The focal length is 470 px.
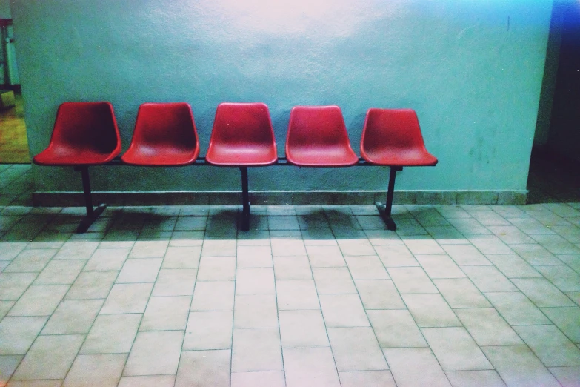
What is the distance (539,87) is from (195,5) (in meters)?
3.02

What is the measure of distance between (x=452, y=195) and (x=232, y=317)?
2630mm

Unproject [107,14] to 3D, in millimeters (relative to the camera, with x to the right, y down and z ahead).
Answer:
(-1458, -1431, 3799)

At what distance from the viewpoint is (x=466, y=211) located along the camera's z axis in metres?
4.22

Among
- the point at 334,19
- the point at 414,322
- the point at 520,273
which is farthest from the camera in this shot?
the point at 334,19

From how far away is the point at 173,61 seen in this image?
12.9 ft

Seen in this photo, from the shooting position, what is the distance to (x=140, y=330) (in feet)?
8.05

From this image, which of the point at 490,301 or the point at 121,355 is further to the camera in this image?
the point at 490,301

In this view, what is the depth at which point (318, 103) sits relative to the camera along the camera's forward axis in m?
4.08

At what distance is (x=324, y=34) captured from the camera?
3.93 m

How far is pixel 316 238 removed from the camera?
11.8 ft

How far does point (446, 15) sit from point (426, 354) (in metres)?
2.87

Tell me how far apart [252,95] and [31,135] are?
6.22 ft

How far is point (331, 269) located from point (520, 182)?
2335 mm

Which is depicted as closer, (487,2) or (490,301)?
(490,301)

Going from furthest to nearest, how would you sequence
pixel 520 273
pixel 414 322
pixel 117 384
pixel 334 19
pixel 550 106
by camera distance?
pixel 550 106 → pixel 334 19 → pixel 520 273 → pixel 414 322 → pixel 117 384

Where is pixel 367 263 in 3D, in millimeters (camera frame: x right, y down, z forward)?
(520, 473, 3207)

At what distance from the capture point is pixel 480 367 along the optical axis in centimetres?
221

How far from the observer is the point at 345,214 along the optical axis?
4094 mm

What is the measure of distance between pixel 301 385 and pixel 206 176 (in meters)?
2.50

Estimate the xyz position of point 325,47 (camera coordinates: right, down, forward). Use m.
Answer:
(0.30, -1.21, 3.96)

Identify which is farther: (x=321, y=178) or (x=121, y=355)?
(x=321, y=178)

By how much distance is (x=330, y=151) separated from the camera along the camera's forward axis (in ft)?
13.1
